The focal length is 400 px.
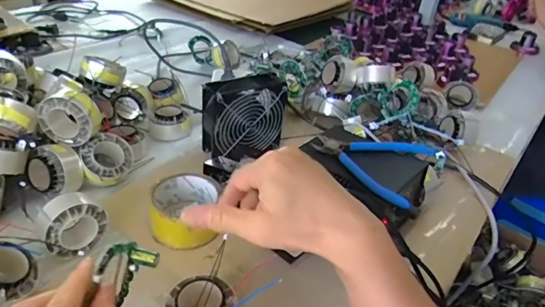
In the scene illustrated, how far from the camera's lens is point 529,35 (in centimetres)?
112.9

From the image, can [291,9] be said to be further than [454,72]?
Yes

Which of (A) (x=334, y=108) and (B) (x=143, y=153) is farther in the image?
(A) (x=334, y=108)

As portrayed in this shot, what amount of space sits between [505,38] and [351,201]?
50.26 inches

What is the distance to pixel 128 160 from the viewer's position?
549 millimetres

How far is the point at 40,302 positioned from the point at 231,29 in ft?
3.123

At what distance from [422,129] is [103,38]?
78.9cm

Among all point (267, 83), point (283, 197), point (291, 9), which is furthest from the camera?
point (291, 9)

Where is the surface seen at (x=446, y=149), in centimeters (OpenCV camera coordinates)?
(28.5, -0.7, 66.1)

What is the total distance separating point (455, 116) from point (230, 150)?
370mm

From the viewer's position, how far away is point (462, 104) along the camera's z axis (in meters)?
0.782

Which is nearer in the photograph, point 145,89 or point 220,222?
point 220,222

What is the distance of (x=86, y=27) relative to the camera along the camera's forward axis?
1044mm

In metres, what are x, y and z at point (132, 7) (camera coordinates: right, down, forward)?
(-0.441, -0.462, 1.274)

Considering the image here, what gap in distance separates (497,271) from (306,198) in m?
0.868

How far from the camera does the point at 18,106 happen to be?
18.81 inches

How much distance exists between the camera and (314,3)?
1420 mm

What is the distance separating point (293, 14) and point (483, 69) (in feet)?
2.128

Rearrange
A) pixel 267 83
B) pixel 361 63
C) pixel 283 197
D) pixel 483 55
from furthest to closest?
pixel 483 55, pixel 361 63, pixel 267 83, pixel 283 197

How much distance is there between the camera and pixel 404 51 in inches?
39.31

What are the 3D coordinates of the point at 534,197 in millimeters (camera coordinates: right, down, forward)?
(720, 120, 1108)

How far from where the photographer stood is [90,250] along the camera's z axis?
45.0 centimetres

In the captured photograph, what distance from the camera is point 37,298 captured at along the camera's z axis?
251 mm
